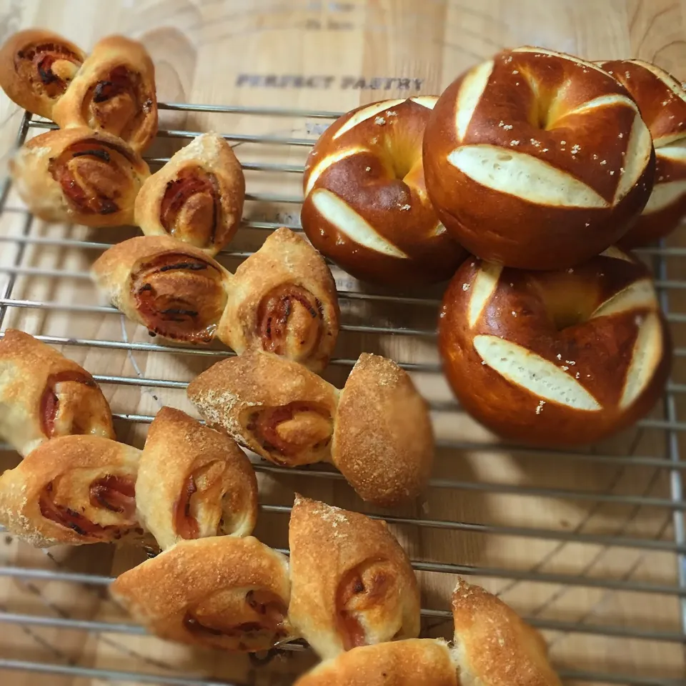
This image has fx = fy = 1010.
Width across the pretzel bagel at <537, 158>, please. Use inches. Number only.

3.9

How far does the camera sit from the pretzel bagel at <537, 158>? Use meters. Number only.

0.422

